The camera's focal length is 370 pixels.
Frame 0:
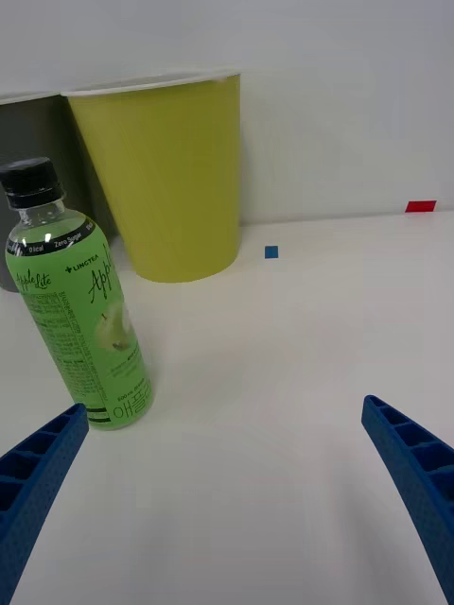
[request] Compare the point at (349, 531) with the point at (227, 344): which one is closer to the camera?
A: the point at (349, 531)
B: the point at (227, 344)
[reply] A
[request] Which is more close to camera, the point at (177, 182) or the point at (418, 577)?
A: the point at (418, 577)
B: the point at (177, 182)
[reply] A
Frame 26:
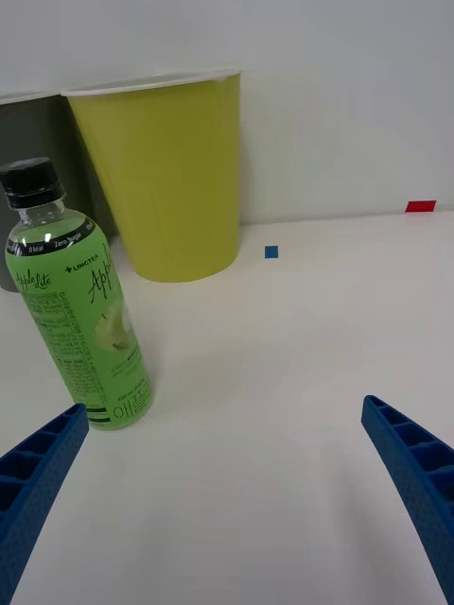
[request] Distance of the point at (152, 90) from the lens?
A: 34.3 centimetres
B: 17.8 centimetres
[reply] A
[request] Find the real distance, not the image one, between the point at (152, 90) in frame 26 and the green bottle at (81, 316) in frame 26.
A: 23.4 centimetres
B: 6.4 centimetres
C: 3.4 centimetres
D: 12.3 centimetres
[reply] A
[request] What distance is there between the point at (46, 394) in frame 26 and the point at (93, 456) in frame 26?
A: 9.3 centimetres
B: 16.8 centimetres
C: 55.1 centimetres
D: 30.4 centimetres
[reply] A
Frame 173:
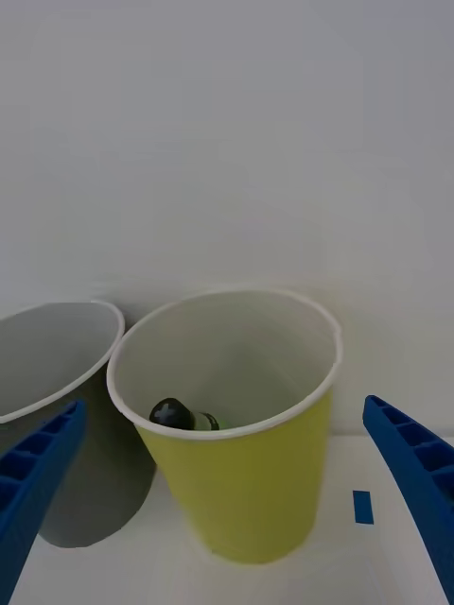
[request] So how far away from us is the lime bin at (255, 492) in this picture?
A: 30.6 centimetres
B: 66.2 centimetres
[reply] A
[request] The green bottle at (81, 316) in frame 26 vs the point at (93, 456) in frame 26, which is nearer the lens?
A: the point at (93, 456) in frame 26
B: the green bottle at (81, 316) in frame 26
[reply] B
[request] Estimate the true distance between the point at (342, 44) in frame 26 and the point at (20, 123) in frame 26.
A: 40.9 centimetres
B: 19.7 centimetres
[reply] A
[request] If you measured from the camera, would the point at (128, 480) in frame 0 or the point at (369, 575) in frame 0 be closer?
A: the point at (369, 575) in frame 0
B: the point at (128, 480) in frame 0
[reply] A
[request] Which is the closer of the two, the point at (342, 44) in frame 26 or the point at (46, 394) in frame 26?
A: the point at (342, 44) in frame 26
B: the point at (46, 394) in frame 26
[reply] B
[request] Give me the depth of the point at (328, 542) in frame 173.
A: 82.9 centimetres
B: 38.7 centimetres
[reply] B
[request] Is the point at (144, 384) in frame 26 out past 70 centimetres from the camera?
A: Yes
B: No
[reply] B
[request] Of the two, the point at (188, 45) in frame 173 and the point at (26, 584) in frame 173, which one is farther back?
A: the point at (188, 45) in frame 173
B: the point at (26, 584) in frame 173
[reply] B
